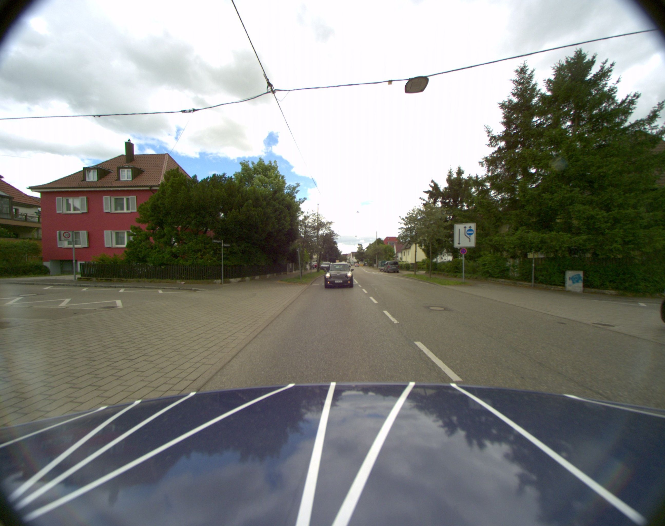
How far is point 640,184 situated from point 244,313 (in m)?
18.6

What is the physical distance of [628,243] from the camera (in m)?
10.9

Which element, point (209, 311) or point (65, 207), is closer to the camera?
point (209, 311)

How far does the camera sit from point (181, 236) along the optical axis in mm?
13744

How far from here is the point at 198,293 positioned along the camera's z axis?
11900 millimetres

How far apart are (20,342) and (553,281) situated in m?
20.5

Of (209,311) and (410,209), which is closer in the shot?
(209,311)

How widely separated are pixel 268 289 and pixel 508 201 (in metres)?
17.4

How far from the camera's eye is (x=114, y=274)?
14.2 m

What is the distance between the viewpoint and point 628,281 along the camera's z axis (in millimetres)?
11988

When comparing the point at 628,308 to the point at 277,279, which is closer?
the point at 628,308

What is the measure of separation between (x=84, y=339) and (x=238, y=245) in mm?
11006

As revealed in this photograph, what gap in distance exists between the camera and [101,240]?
19.5 meters

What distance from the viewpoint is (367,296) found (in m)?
10.7

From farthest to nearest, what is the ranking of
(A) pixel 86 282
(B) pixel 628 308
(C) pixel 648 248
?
(A) pixel 86 282 → (C) pixel 648 248 → (B) pixel 628 308

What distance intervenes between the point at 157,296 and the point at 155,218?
586 centimetres

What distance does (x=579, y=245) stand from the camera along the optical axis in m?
11.2

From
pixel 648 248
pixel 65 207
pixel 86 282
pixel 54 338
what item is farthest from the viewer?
pixel 65 207

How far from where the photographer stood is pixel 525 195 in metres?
13.0

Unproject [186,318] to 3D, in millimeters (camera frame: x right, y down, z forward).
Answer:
(-4369, 1565, 6938)

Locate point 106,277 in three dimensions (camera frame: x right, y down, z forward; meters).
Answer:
(-13.90, 0.74, 14.27)

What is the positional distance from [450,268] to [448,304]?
58.4ft

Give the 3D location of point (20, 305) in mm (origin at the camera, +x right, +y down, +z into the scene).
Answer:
(-11312, 1439, 8431)
